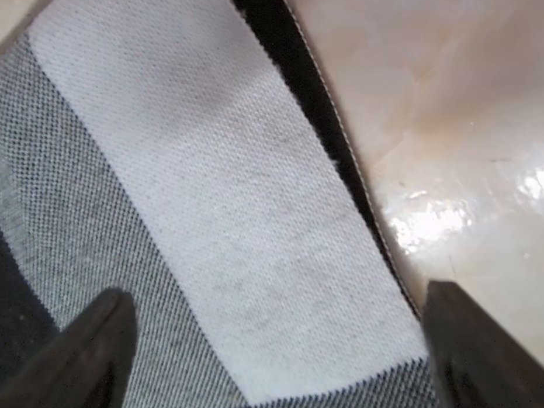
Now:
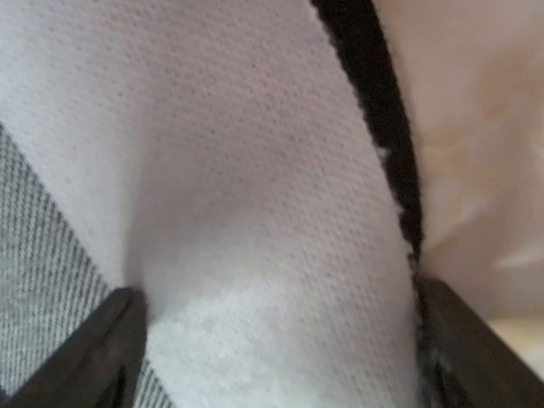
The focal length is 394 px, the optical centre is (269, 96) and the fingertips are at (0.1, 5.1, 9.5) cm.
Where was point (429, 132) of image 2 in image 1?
[363, 154]
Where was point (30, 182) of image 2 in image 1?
[124, 200]
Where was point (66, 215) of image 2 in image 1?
[145, 221]
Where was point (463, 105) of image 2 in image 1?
[380, 137]
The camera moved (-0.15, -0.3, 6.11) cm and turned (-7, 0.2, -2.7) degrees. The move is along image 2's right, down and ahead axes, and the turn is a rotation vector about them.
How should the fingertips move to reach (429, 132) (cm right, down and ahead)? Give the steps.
In image 1: (363, 154)
Lens distortion: small
With the camera's turn undone = (363, 154) rotated by (7, -0.2, 2.7) degrees = (359, 110)
Disparity in x = 359 - 429 = -70 px
Pixels from centre = 359 - 269 = 90 px
Depth = (focal length × move right - pixels from centre × move ahead) / disparity = (394 × (-0.15) - 90 × 6.11) / (-70) = (-59.1 - 549.9) / (-70) = -609 / (-70) = 8.7 cm
Right of the camera = (x - centre x) × depth / focal length = (429 - 269) × 8.7 / 394 = 3.5 cm
Down from the camera = (y - centre y) × depth / focal length = (132 - 96) × 8.7 / 394 = 0.8 cm
Offset = (right, down, depth) - fingertips = (3.5, 0.8, 8.7) - (0.1, 5.1, 9.5) = (3.4, -4.3, -0.8) cm
Would the fingertips close on that exact spot? no
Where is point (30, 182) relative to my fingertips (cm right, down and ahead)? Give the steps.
In image 1: (124, 200)
Lens distortion: small
With the camera's turn undone = (124, 200) rotated by (7, -0.2, 2.7) degrees = (122, 143)
Disparity in x = 122 - 30 = 92 px
Pixels from centre = 122 - 269 = -147 px
Depth = (focal length × move right - pixels from centre × move ahead) / disparity = (394 × (-0.15) - (-147) × 6.11) / 92 = (-59.1 - (-898.17)) / 92 = 839.07 / 92 = 9.1 cm
Right of the camera = (x - centre x) × depth / focal length = (30 - 269) × 9.1 / 394 = -5.5 cm
Down from the camera = (y - centre y) × depth / focal length = (182 - 96) × 9.1 / 394 = 2.0 cm
Offset = (right, down, depth) - fingertips = (-5.5, 2.0, 9.1) - (0.1, 5.1, 9.5) = (-5.6, -3.1, -0.4) cm
Would the fingertips close on that exact spot? no
